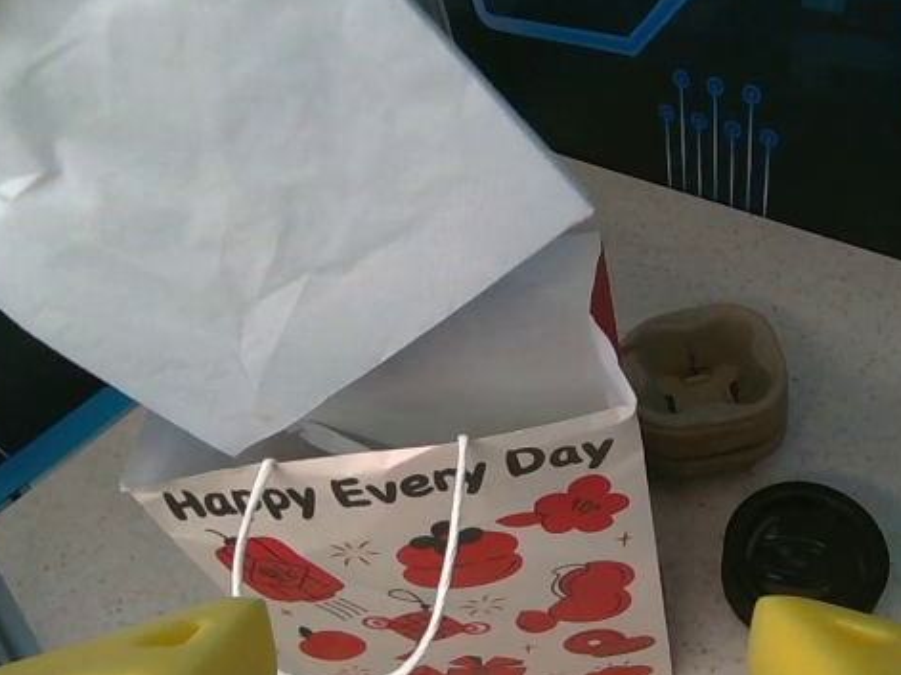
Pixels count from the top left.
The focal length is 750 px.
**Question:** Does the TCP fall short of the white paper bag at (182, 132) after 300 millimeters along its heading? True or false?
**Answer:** False

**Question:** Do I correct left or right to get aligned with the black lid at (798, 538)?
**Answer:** Right

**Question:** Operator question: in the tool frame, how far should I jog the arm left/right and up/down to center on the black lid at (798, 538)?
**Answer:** 18.1 centimeters to the right, then 22.9 centimeters down

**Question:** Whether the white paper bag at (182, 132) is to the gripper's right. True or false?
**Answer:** False

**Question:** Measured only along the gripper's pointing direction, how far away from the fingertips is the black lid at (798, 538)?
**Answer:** Roughly 29.2 centimeters

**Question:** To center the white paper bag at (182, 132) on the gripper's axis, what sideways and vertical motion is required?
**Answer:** 9.8 centimeters to the left, then 3.3 centimeters up

